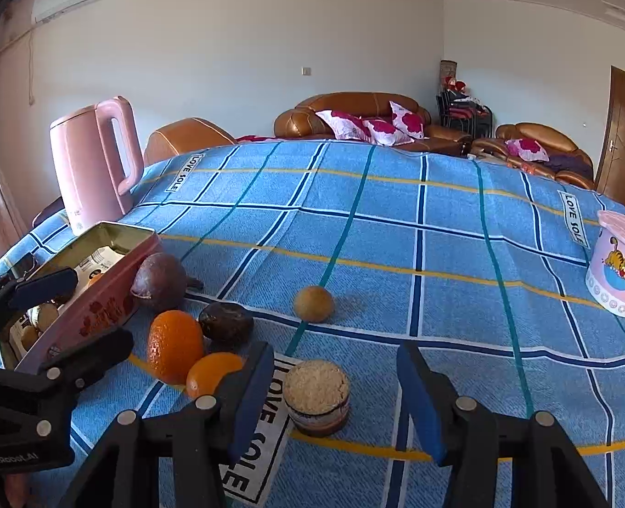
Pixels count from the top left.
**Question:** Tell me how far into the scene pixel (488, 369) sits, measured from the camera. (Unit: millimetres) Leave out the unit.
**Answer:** 142

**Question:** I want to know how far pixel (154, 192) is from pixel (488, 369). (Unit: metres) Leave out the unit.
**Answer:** 0.537

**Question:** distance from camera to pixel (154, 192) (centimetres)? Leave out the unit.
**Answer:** 44.8

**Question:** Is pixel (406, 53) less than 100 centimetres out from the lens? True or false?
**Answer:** False

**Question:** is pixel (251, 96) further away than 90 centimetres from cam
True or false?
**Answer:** True

